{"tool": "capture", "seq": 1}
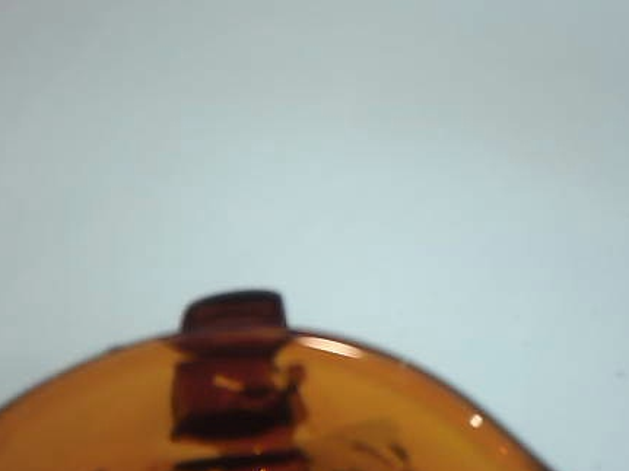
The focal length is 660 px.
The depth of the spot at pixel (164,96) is 23 cm.
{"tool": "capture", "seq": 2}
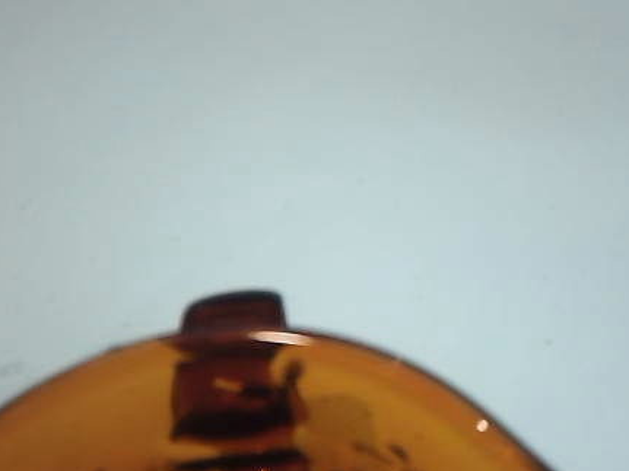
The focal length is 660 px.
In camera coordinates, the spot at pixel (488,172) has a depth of 17 cm.
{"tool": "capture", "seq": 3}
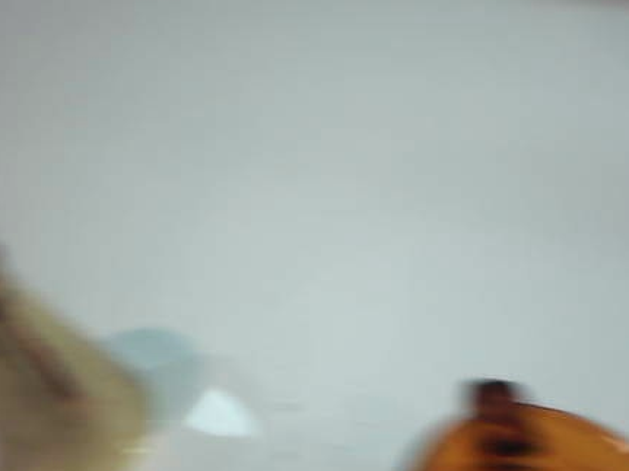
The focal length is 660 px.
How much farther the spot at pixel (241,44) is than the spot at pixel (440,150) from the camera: 9 cm.
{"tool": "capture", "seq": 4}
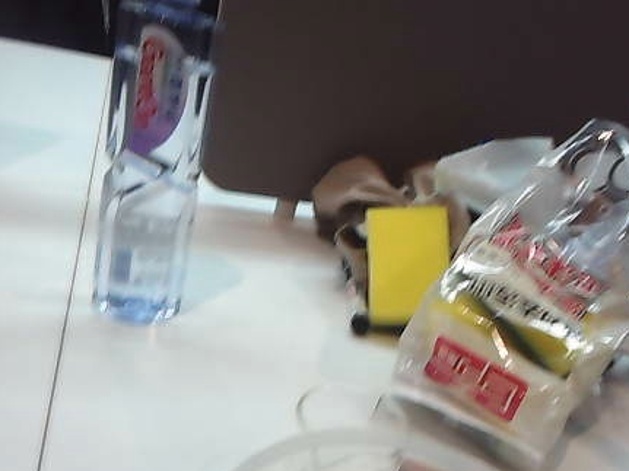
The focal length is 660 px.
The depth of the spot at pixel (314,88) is 67 cm.
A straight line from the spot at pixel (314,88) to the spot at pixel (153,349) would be 33 cm long.
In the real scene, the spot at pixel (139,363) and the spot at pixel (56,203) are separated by 27 cm, point to point.
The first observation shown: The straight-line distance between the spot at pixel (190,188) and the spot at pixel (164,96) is 5 cm.
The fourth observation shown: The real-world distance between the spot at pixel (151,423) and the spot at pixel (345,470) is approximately 13 cm.
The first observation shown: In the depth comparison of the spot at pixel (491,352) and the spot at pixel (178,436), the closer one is the spot at pixel (178,436).
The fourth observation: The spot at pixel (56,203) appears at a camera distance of 64 cm.
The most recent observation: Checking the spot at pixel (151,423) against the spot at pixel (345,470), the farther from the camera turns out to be the spot at pixel (151,423).
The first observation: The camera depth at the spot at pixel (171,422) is 7 cm.
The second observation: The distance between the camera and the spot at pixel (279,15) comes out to 23 cm.
